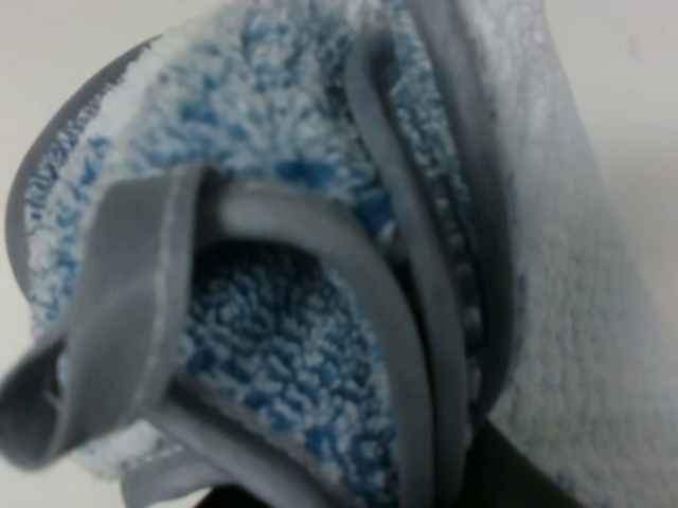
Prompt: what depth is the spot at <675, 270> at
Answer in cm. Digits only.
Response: 24.1

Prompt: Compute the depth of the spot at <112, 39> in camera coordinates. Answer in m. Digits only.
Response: 0.223

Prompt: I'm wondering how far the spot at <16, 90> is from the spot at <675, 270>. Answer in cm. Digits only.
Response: 24.1

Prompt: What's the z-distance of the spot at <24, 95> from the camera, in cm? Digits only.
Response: 21.6

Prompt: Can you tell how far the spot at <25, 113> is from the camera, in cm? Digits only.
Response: 21.6

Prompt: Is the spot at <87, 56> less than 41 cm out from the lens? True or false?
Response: true

